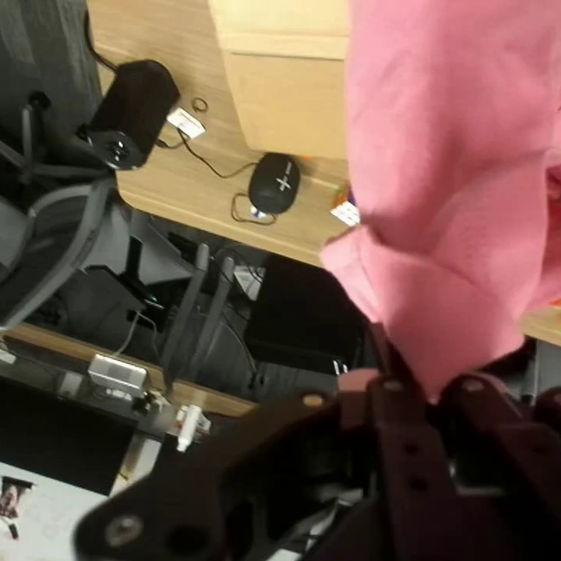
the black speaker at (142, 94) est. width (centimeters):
10.3
